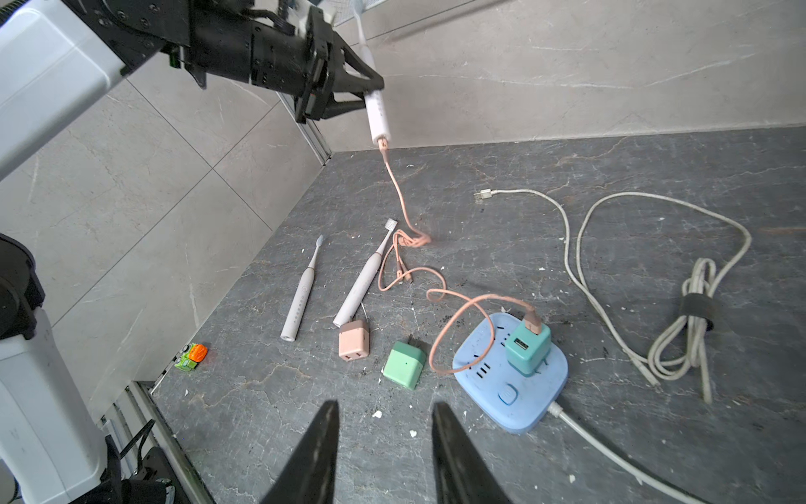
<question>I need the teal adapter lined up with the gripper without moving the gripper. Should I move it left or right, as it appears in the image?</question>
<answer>left</answer>
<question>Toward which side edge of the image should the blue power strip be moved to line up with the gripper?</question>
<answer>left</answer>
